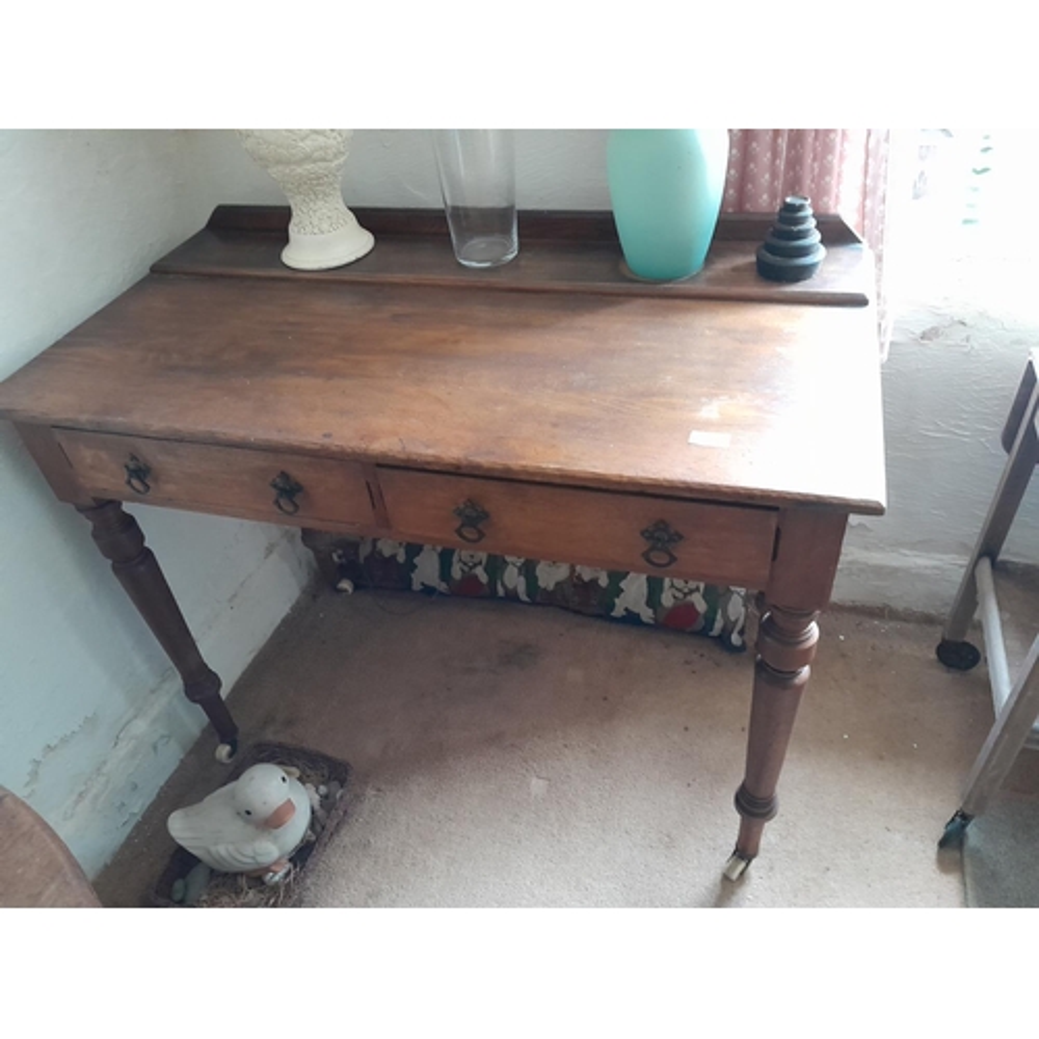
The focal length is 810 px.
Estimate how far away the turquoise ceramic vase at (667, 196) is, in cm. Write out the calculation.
Edge pixels: (667, 129), (667, 282)
Real size ≈ 18.6 cm
Size in the image = 282 - 129 = 153 px
Depth = focal length × real size / size in the image = 810 × 18.6 / 153 = 98.5 cm
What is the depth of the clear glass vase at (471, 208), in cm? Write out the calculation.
Edge pixels: (474, 129), (480, 269)
Real size ≈ 19.7 cm
Size in the image = √((480 - 474)² + (269 - 129)²) = 140 px
Depth = focal length × real size / size in the image = 810 × 19.7 / 140 = 114.0 cm
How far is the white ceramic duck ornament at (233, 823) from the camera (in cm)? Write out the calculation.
Edge pixels: (167, 823), (312, 823)
Real size ≈ 21.8 cm
Size in the image = 312 - 167 = 145 px
Depth = focal length × real size / size in the image = 810 × 21.8 / 145 = 121.8 cm
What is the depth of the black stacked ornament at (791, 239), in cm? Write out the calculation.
Edge pixels: (791, 196), (791, 283)
Real size ≈ 10.9 cm
Size in the image = 283 - 196 = 87 px
Depth = focal length × real size / size in the image = 810 × 10.9 / 87 = 101.5 cm
